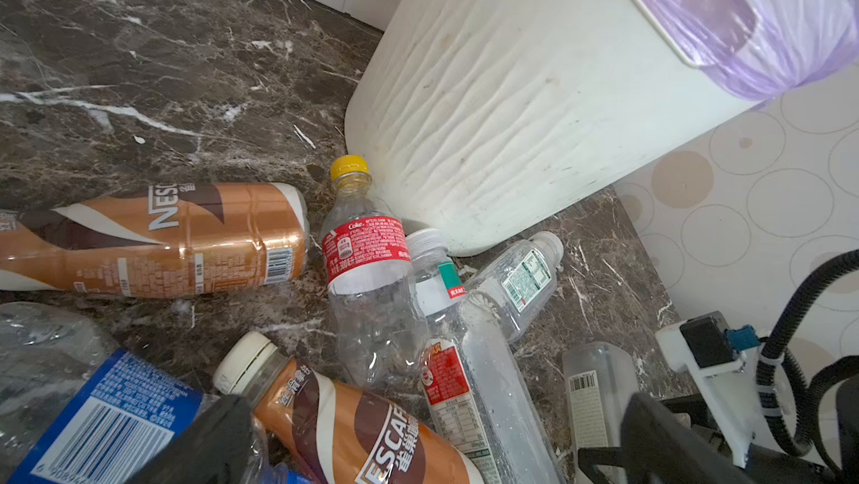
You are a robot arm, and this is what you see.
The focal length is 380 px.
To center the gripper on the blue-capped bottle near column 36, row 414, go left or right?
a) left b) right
a) left
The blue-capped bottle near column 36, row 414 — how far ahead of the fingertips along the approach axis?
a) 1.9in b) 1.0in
a) 1.9in
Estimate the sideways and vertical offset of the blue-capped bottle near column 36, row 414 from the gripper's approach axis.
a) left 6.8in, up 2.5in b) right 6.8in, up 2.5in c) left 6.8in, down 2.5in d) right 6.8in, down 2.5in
c) left 6.8in, down 2.5in
